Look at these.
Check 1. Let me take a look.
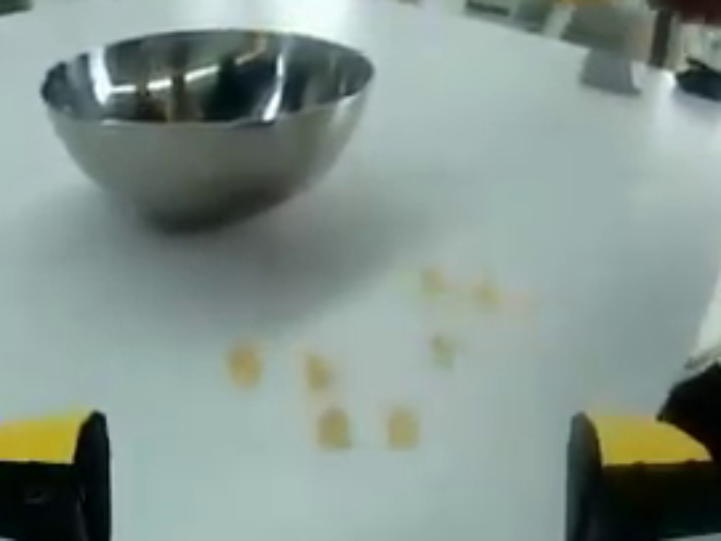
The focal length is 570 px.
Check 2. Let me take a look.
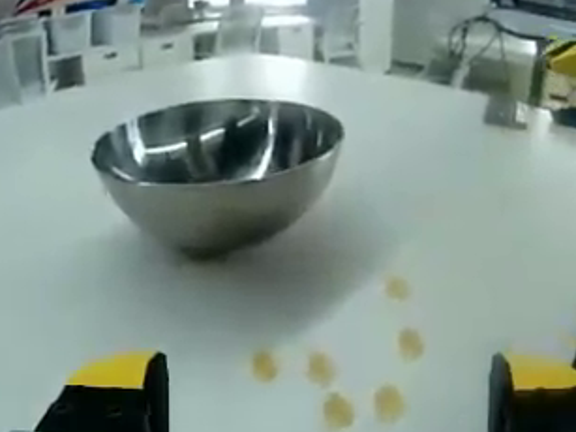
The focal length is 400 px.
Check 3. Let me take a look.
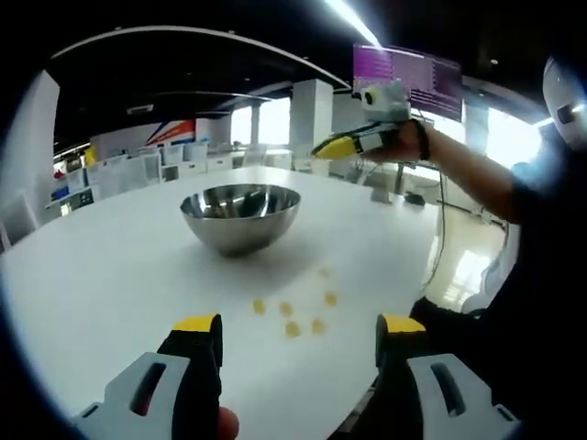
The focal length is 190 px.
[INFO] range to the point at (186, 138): 588.4cm
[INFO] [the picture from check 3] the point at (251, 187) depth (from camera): 38.7cm
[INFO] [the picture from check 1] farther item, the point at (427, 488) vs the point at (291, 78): the point at (291, 78)
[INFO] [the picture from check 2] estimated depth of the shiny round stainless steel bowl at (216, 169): 35.1cm
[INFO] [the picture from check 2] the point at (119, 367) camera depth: 9.8cm
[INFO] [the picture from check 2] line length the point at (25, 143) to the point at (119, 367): 65.0cm
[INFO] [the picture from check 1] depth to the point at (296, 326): 26.5cm
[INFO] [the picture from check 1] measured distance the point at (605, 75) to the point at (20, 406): 71.7cm
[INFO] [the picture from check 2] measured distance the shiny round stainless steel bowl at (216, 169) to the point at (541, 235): 30.3cm
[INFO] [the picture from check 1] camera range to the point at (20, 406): 20.3cm
